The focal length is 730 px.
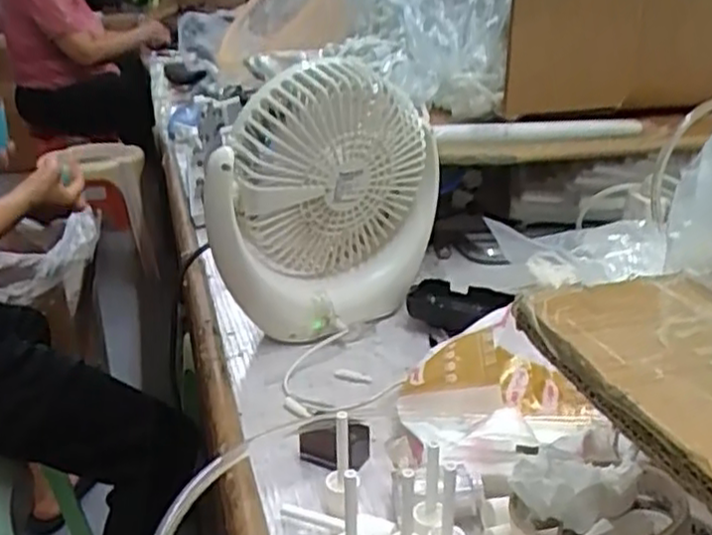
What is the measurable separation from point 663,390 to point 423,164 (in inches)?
14.17

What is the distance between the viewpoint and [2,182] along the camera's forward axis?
1.065m

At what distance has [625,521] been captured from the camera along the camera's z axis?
0.357 m

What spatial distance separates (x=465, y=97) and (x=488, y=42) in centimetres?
6.7

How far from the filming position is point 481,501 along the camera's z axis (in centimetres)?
39.9

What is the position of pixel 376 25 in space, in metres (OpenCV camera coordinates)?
(0.030, -0.346, 1.037)

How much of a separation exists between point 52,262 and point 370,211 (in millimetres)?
1005

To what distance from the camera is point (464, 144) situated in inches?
26.55

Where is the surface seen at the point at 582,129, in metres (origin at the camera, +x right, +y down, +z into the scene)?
(0.231, -0.140, 0.740)

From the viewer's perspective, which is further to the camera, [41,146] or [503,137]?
[41,146]

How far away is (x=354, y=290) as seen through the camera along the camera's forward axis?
0.607 metres

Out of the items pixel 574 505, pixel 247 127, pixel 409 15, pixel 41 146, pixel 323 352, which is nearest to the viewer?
pixel 574 505

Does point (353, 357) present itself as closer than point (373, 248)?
Yes

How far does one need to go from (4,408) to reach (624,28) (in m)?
0.919

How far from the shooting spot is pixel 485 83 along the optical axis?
80.7 centimetres

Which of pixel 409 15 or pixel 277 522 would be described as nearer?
pixel 277 522

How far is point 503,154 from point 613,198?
11.5 cm

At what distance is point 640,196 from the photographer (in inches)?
26.81

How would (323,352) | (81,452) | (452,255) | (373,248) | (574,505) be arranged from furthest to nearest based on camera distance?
(81,452) → (452,255) → (373,248) → (323,352) → (574,505)

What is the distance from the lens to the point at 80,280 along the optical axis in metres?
1.475

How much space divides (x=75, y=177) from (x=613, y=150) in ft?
2.439

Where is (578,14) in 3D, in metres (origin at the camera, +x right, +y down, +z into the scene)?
(0.236, -0.268, 0.770)

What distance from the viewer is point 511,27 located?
2.392 ft
